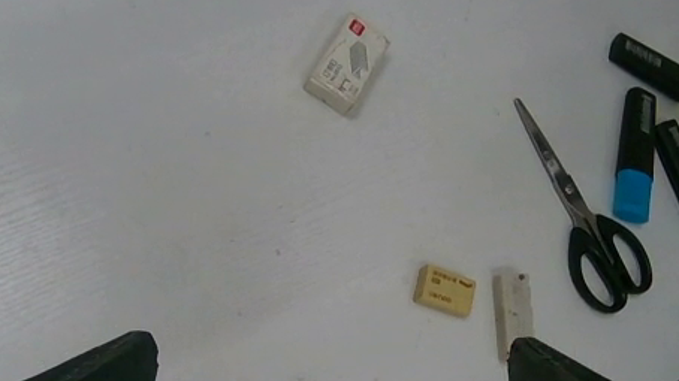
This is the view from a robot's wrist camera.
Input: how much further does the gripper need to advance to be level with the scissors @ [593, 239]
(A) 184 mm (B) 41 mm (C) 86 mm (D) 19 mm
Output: A
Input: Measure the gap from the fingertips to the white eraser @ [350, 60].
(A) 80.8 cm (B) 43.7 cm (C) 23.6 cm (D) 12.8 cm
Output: C
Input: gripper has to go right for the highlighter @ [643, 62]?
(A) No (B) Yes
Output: B
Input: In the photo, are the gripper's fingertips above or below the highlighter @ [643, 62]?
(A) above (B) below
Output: B
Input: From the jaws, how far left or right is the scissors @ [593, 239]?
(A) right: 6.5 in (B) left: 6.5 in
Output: A
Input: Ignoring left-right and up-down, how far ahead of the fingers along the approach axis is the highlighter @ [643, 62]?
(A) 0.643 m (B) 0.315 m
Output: B
